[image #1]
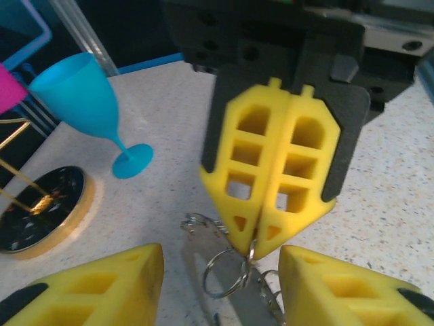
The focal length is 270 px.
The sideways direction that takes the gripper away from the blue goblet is right.
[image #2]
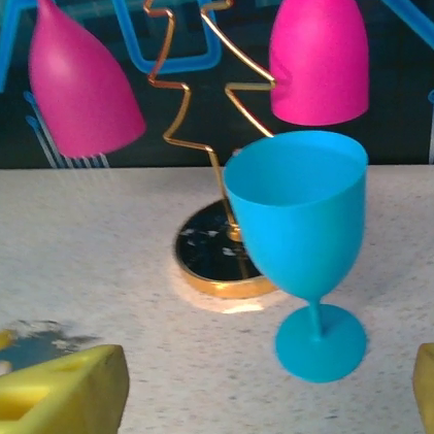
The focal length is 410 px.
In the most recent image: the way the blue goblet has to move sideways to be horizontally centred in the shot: left.
